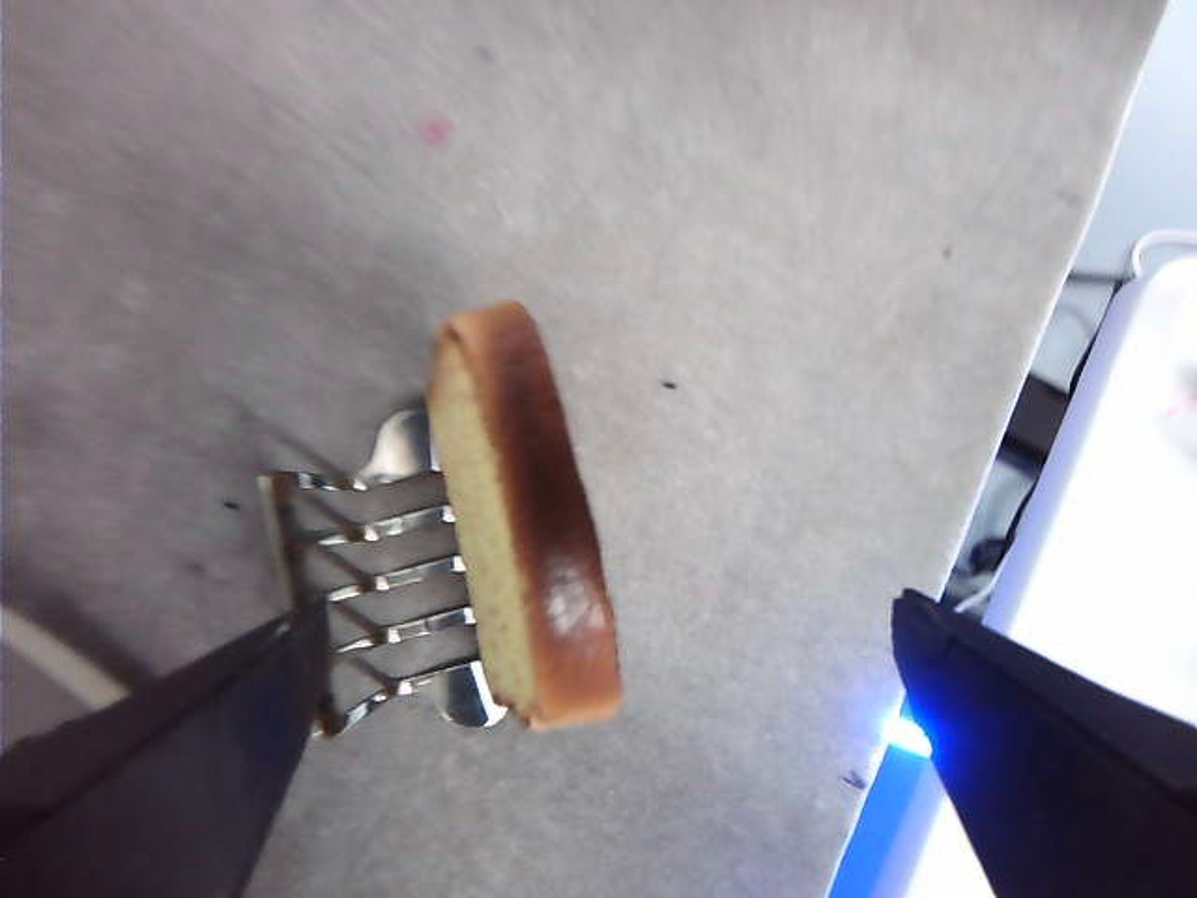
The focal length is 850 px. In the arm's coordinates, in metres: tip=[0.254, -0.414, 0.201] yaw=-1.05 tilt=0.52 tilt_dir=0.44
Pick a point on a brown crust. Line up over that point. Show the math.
Brown crust: pixel (567, 607)
Where the gripper would land: (602, 613)
Offset right in the picture ~ -0.008 m
Offset up in the picture ~ 0.001 m
Picture right, in the arm's axes = (cos(yaw), sin(yaw)) = (cos(-1.05), sin(-1.05)) = (0.498, -0.867)
Picture up, in the arm's axes = (-sin(yaw), cos(yaw)) = (0.867, 0.498)
Move = offset right * picture right + offset up * picture up = -0.008 * (0.498, -0.867) + 0.001 * (0.867, 0.498) = (-0.003, 0.007) m
New position = tip + move = (0.254, -0.414) + (-0.003, 0.007) = (0.251, -0.407) m
Length of the move = sqrt((-0.003)**2 + 0.007**2) = 0.008 m
Lined up before moving (within 0.02 m)? 0.008 < 0.02, so yes
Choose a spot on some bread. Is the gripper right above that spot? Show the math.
Bread: pixel (526, 528)
Where the gripper would land: (602, 613)
Offset right in the picture ~ -0.016 m
Offset up in the picture ~ 0.017 m
Picture right, in the arm's axes = (cos(yaw), sin(yaw)) = (cos(-1.05), sin(-1.05)) = (0.498, -0.867)
Picture up, in the arm's axes = (-sin(yaw), cos(yaw)) = (0.867, 0.498)
Move = offset right * picture right + offset up * picture up = -0.016 * (0.498, -0.867) + 0.017 * (0.867, 0.498) = (0.007, 0.022) m
New position = tip + move = (0.254, -0.414) + (0.007, 0.022) = (0.261, -0.392) m
Length of the move = sqrt(0.007**2 + 0.022**2) = 0.023 m
Lined up (within 0.02 m)? 0.023 >= 0.02, so no
